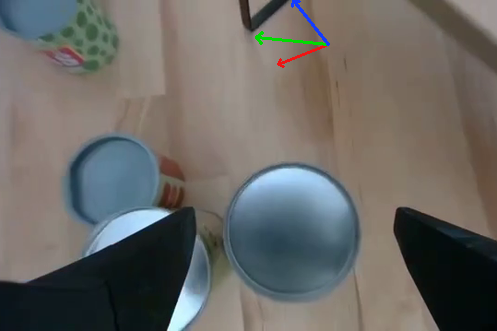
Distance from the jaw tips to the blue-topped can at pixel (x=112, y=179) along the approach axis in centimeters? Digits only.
9.2
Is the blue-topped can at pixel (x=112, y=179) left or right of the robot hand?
left
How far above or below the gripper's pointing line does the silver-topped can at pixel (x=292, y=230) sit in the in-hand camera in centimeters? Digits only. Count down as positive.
+2.6
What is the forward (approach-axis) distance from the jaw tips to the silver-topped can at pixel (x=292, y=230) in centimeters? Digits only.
3.2
